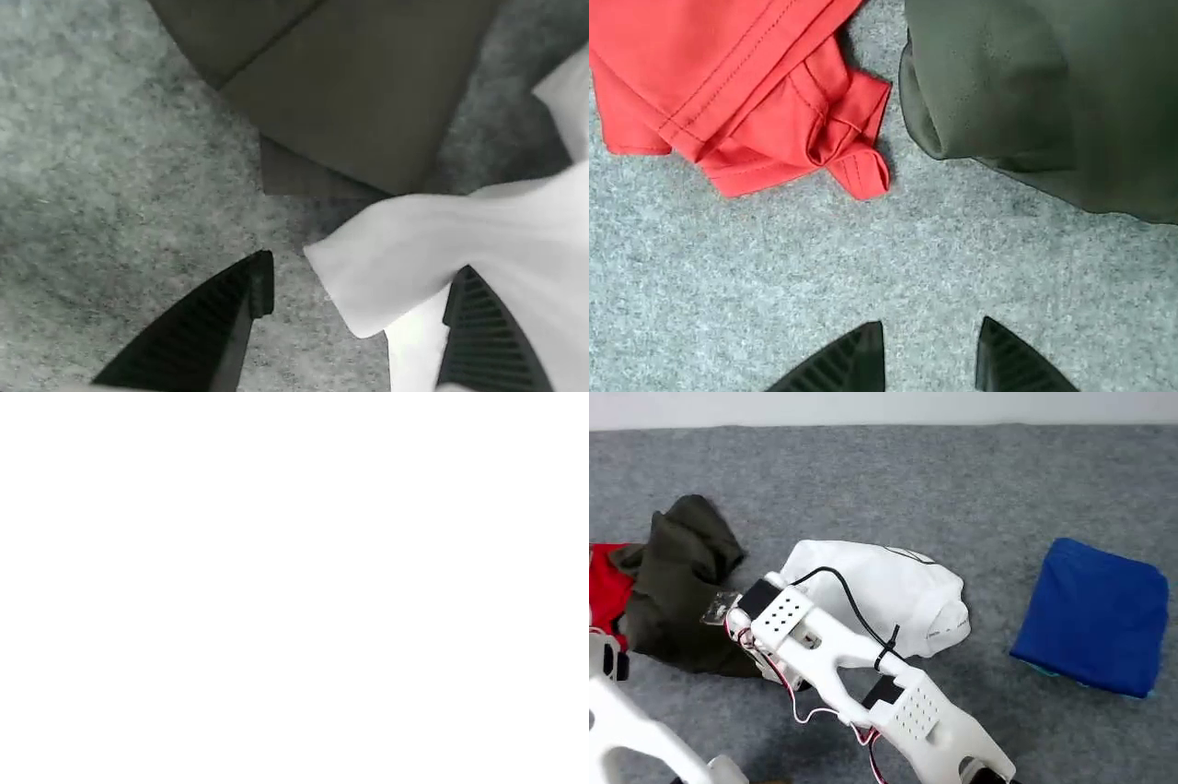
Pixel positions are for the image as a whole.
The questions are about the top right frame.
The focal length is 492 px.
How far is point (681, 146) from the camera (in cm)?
20.4
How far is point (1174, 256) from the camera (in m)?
0.208
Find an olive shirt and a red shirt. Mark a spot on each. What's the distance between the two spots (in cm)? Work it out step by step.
Olive shirt: at (1087, 87), depth: about 15.3 cm
Red shirt: at (739, 78), depth: about 20.7 cm
Difference across the image: about 12.8 cm
Depth difference = 20.7 - 15.3 = 5.4 cm
Distance = sqrt(difference across the image^2 + depth difference^2) = sqrt(12.8^2 + 5.4^2) = 13.9 cm
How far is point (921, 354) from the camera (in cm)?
24.0
